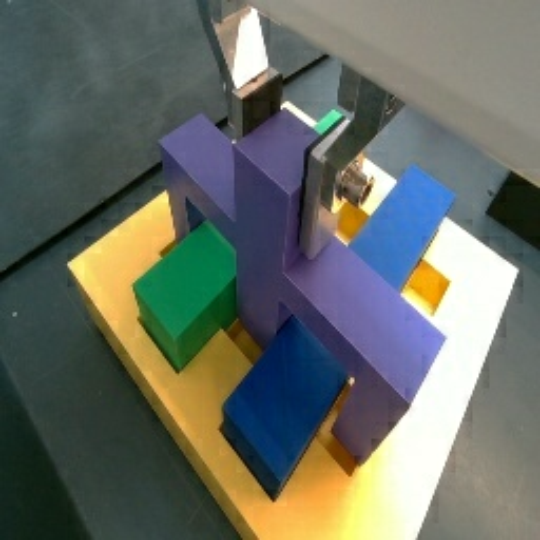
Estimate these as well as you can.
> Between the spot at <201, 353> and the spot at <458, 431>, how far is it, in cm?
19.2
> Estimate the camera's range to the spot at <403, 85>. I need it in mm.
63
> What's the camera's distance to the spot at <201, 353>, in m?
0.195
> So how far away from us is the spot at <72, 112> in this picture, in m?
0.294
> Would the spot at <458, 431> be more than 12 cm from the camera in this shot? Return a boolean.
True
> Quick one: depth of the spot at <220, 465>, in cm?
16.7
